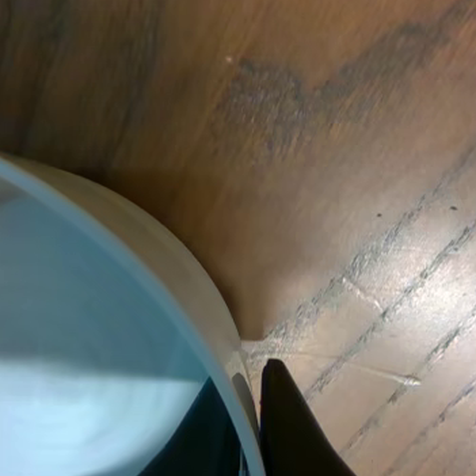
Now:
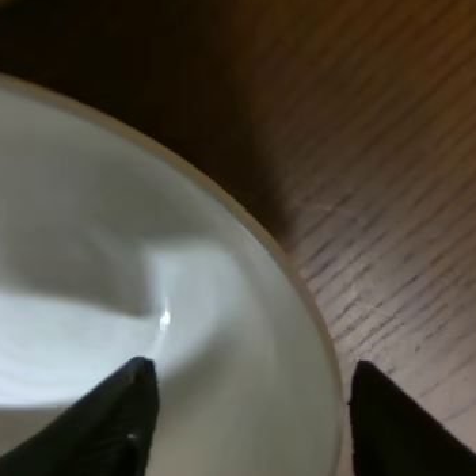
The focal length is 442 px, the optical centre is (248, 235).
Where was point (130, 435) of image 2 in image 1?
on the gripper
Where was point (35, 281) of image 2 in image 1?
out of view
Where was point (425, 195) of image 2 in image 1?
out of view
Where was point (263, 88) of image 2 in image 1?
out of view
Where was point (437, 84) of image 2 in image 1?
out of view
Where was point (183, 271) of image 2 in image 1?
out of view
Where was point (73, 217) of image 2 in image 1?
out of view
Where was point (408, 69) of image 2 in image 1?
out of view
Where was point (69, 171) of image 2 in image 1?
out of view
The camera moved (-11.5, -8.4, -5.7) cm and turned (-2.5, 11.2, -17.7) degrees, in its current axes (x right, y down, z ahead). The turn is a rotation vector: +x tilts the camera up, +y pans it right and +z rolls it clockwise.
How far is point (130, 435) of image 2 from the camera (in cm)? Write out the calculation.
Match in image 1: it moves with the camera, so can't triangulate
Depth by eye ≈ 7.9 cm
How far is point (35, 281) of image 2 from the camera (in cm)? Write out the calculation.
Match in image 1: out of view, so can't triangulate
Depth by eye ≈ 10.1 cm
